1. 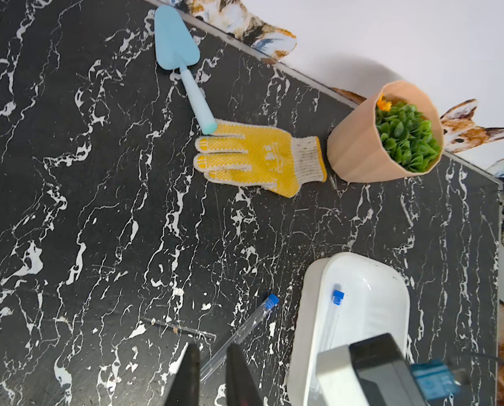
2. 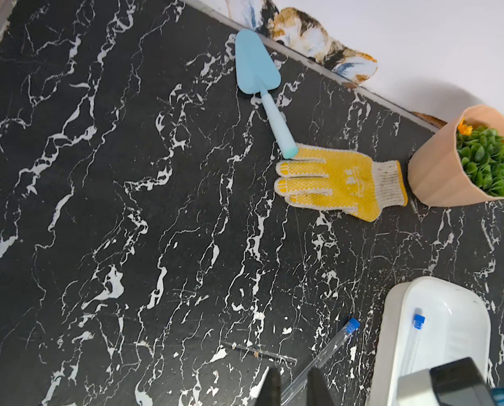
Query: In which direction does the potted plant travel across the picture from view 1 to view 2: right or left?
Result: Right
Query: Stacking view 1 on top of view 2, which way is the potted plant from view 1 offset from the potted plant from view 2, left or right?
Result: Left
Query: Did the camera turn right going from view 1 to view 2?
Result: No
